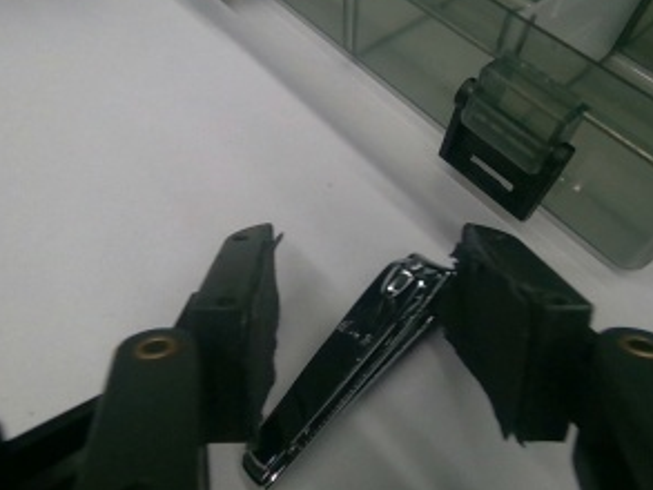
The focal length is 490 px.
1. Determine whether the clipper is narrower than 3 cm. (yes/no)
yes
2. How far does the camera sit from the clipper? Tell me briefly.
The clipper has a depth from the camera of 9.0 cm.
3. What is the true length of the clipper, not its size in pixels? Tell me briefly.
In the real world, the longest dimension of the clipper is about 5.1 cm.
